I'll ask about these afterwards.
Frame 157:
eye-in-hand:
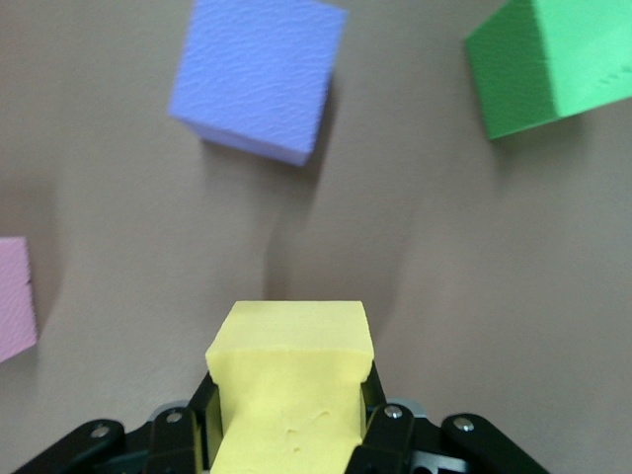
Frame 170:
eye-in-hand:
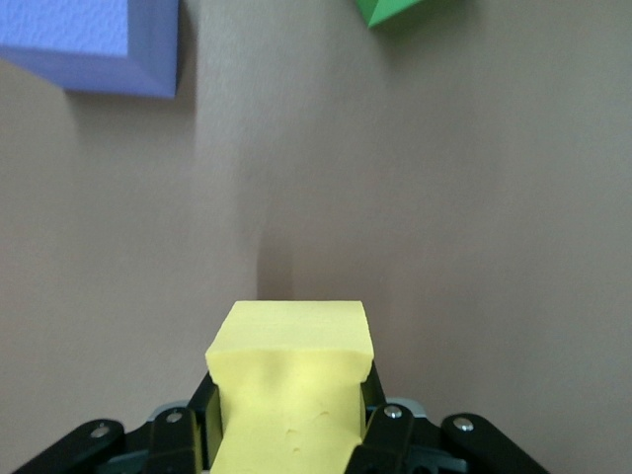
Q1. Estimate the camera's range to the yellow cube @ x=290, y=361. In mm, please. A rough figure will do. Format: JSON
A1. {"estimate_mm": 136}

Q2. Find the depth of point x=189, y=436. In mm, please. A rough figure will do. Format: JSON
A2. {"estimate_mm": 101}

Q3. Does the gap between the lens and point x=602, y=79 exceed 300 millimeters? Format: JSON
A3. {"estimate": false}

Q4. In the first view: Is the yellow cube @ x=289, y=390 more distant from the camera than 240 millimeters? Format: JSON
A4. {"estimate": false}

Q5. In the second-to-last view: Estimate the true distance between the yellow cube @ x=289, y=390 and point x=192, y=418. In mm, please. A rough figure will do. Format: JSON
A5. {"estimate_mm": 35}

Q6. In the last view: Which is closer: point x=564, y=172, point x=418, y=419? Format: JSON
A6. {"estimate": "point x=418, y=419"}

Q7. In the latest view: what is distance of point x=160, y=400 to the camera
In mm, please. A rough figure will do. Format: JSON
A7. {"estimate_mm": 220}

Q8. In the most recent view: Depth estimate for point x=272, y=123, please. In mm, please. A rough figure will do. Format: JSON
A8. {"estimate_mm": 207}

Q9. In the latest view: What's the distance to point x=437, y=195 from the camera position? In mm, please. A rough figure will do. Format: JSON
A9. {"estimate_mm": 217}

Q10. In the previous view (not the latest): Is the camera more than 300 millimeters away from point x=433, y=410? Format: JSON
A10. {"estimate": false}

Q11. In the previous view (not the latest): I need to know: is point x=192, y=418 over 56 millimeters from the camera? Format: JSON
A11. {"estimate": true}

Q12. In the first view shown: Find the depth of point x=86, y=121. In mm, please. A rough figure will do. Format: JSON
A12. {"estimate_mm": 205}

